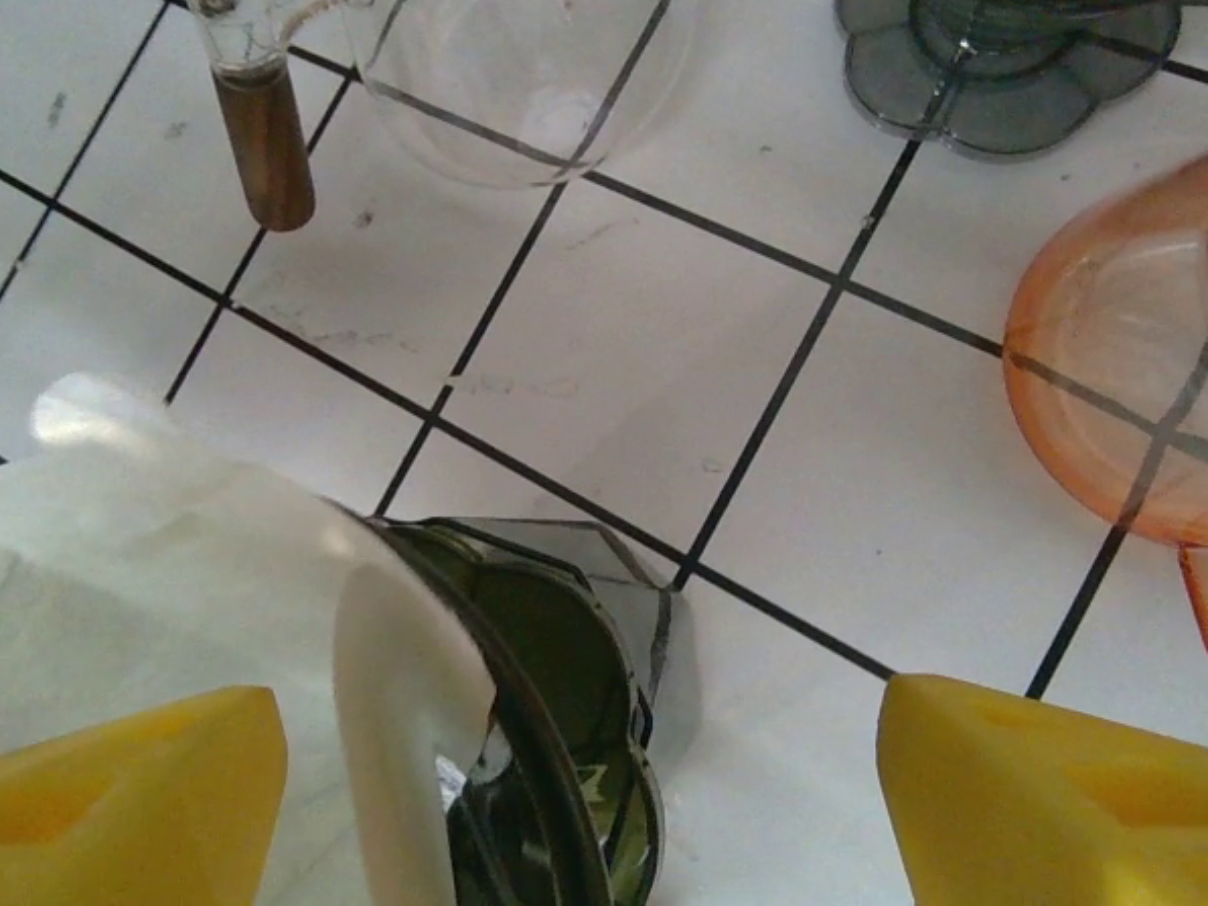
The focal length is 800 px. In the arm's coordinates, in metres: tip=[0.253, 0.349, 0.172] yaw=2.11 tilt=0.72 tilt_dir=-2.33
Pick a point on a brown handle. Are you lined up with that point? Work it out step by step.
Brown handle: at (260, 106)
Going straight down, the gripper lands at: (696, 649)
Error right in the picture ≈ -0.102 m
Error up in the picture ≈ 0.149 m
Picture right, in the arm's axes = (cos(yaw), sin(yaw)) = (cos(2.11), sin(2.11)) = (-0.513, 0.858)
Picture up, in the arm's axes = (-sin(yaw), cos(yaw)) = (-0.858, -0.513)
Move = error right * picture right + error up * picture up = -0.102 * (-0.513, 0.858) + 0.149 * (-0.858, -0.513) = (-0.076, -0.164) m
Target = tip + move = (0.253, 0.349) + (-0.076, -0.164) = (0.177, 0.185) m
Distance to move = sqrt((-0.076)^2 + (-0.164)^2) = 0.181 m
Lined up (within 0.02 m)? 0.181 >= 0.02, so no
